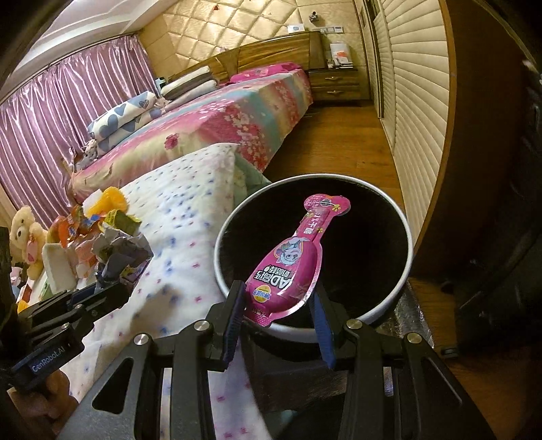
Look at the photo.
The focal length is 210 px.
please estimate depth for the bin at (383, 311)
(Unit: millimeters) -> 136 mm or so.
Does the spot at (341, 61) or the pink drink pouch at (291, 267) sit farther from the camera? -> The spot at (341, 61), it's more distant.
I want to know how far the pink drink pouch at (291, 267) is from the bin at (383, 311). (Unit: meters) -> Around 0.089 m, point to point.
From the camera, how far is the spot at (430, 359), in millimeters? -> Its depth is about 49 mm.
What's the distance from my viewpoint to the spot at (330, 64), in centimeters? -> That's 163.5 cm.
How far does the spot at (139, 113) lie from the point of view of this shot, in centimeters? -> The camera is 132.1 cm from the spot at (139, 113).
